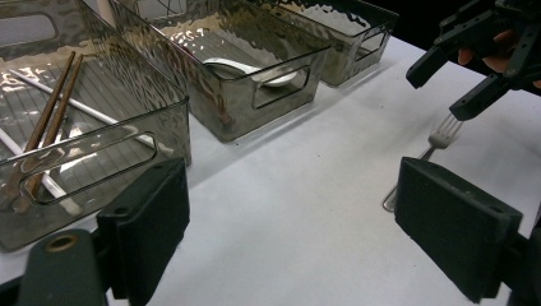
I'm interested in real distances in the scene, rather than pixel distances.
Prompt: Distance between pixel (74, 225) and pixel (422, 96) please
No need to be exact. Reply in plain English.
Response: Straight-line distance, pixel (74, 225) to pixel (422, 96): 46 cm.

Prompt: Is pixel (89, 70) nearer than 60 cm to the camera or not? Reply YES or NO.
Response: YES

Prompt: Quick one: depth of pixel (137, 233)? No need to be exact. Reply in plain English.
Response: From the viewpoint of this photo, pixel (137, 233) is 6 cm away.

